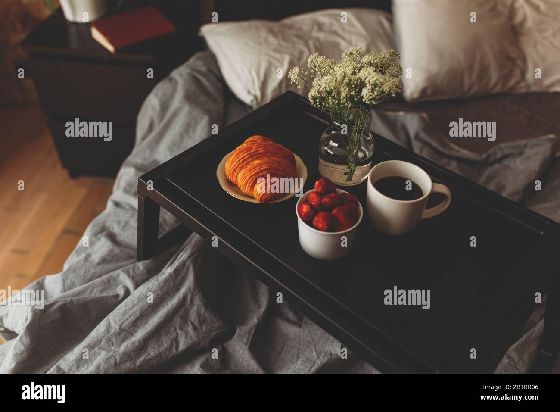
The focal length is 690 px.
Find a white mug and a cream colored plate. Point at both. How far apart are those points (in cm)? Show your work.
White mug: pixel (402, 210), depth: about 113.0 cm
Cream colored plate: pixel (244, 197), depth: about 122.6 cm
Gap in the image plane: about 26.2 cm
Depth gap = 122.6 - 113.0 = 9.6 cm
Distance = sqrt(gap in the image plane^2 + depth gap^2) = sqrt(26.2^2 + 9.6^2) = 27.9 cm
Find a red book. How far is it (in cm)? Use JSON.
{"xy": [130, 28], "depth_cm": 173.3}
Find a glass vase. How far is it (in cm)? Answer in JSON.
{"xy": [346, 151], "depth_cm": 122.4}
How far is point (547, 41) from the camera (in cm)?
170.1
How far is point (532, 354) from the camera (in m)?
1.227
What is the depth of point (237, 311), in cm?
127.7
